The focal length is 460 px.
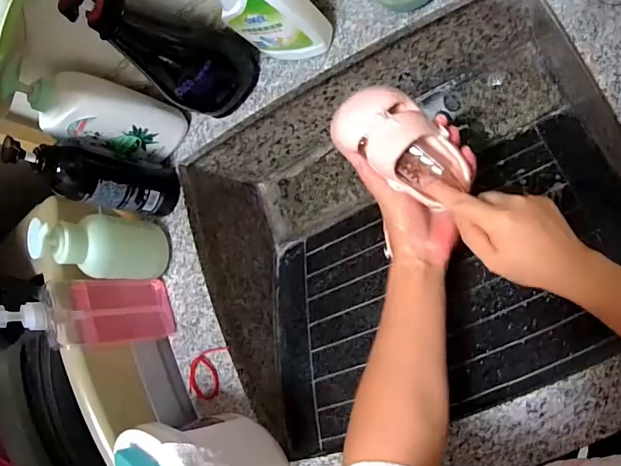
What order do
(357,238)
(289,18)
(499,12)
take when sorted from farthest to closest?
(357,238) → (499,12) → (289,18)

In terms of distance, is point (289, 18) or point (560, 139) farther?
point (560, 139)

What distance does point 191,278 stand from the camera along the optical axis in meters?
0.58

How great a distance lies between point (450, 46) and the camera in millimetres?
528

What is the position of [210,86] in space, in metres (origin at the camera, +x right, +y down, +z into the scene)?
(-0.123, -0.159, 0.502)

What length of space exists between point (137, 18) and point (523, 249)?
16.90 inches

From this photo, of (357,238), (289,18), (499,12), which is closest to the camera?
(289,18)

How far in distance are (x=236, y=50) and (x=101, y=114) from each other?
0.18 meters

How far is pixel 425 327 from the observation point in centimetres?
38.4

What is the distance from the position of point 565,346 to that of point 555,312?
1.60 inches

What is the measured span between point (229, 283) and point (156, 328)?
0.13 m

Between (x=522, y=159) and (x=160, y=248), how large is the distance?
0.49 meters

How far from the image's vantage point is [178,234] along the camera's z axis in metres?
0.59

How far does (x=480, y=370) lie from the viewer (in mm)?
434

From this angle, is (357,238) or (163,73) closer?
(163,73)

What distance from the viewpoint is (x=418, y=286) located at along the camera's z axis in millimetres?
405

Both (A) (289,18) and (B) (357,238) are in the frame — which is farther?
(B) (357,238)

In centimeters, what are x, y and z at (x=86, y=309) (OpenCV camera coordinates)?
(-27.7, 9.9, 49.8)

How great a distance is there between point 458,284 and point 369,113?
0.793 feet

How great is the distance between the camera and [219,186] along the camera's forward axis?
68.0cm

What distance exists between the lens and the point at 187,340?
57.6cm

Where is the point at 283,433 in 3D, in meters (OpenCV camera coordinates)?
(-0.051, 0.252, 0.543)

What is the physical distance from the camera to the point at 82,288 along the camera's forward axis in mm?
495
